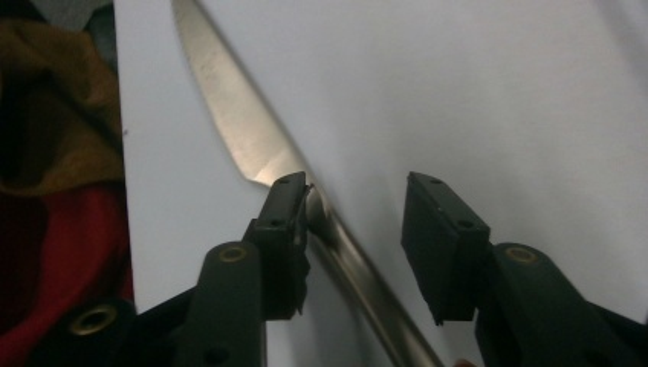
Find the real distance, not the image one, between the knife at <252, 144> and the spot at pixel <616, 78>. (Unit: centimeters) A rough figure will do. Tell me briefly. Close to 14 centimetres.
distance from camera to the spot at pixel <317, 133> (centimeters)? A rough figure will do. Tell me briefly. Estimated at 13 centimetres.
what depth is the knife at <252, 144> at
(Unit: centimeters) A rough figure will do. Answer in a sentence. I'd estimate 13 centimetres.
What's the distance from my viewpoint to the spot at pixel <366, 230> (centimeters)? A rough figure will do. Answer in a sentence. That's 12 centimetres.
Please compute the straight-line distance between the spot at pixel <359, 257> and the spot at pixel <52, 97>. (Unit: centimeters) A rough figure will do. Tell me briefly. Estimated: 22 centimetres.
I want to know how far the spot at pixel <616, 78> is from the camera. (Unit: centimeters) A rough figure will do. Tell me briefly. 13 centimetres.
